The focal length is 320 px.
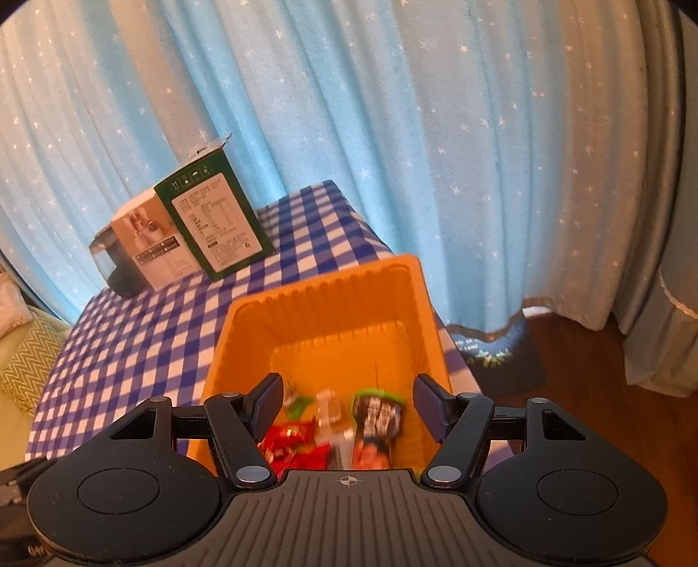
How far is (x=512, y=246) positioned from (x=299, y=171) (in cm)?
63.9

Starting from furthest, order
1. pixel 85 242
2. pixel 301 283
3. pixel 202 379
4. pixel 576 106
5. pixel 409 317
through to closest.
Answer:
1. pixel 85 242
2. pixel 576 106
3. pixel 202 379
4. pixel 301 283
5. pixel 409 317

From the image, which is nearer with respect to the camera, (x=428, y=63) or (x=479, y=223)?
(x=428, y=63)

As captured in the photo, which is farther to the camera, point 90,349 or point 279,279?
point 90,349

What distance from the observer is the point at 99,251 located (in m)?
0.57

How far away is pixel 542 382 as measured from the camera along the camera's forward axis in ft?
3.13

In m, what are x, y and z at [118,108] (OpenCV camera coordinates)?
(-0.611, -0.515, 0.595)

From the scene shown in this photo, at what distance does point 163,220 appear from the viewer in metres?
0.52

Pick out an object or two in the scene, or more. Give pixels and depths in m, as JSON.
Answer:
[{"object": "red packets", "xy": [292, 441], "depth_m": 0.261}, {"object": "black-and-green packet", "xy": [377, 419], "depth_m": 0.240}, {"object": "tray", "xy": [322, 284], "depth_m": 0.333}]

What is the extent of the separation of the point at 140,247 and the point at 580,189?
1129 mm

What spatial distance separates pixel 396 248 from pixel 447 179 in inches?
10.17

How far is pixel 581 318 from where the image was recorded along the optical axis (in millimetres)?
1006

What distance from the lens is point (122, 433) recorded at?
65 millimetres

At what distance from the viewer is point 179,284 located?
585 mm

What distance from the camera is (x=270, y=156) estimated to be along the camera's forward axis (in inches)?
28.28

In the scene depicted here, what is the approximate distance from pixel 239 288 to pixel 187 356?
13.4cm

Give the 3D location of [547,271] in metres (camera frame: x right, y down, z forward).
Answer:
(0.694, -0.107, 0.985)

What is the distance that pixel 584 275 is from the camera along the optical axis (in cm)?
90.2
